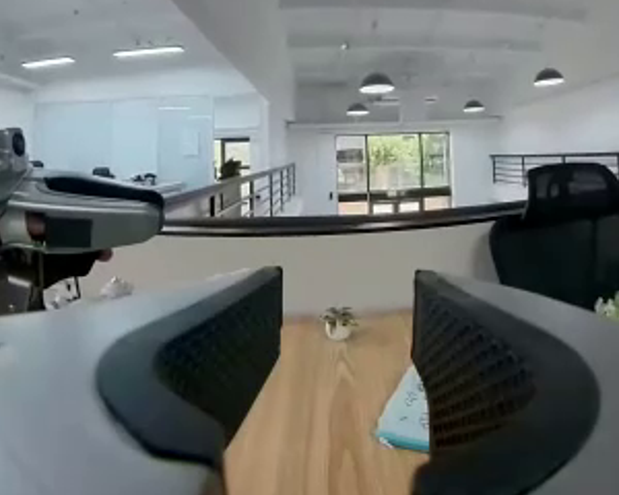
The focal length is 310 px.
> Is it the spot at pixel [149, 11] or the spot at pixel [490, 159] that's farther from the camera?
The spot at pixel [490, 159]
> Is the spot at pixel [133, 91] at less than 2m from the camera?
No
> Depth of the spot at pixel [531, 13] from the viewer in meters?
3.34m
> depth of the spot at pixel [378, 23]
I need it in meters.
4.21m
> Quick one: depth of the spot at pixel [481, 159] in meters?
6.16m
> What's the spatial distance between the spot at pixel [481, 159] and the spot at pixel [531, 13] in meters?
3.36m
